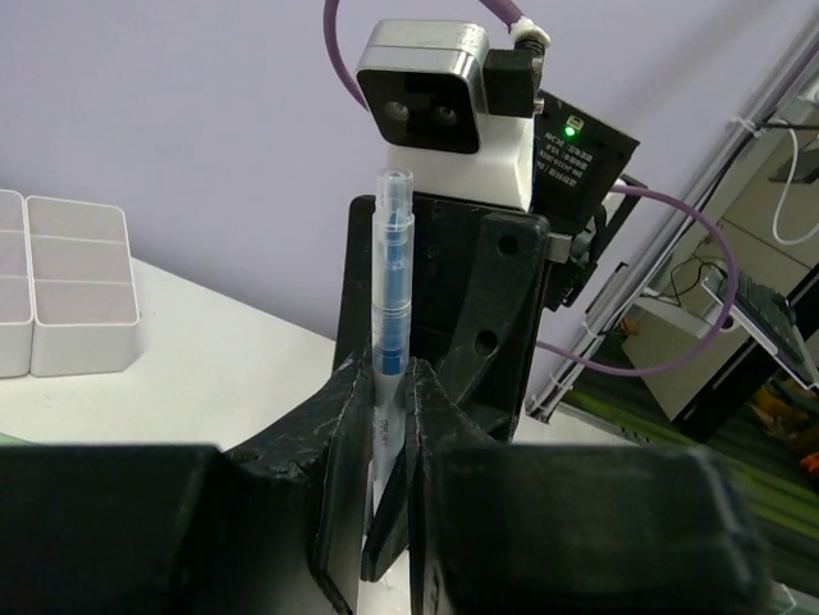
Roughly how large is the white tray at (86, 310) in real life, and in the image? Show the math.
True size ≈ 19.4 cm
Edges: (80, 202), (86, 373)
Apparent size = √((86 - 80)² + (373 - 202)²) = 171 px
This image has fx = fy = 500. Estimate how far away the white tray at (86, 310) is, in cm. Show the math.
Distance = focal length · true size / apparent size = 500 · 19.4 / 171 = 56.7 cm
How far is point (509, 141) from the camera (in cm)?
18.3
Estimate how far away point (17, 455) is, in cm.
3.3
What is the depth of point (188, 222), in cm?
77.6
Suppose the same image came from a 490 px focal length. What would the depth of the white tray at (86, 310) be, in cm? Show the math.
Distance = focal length · true size / apparent size = 490 · 19.4 / 171 = 55.6 cm
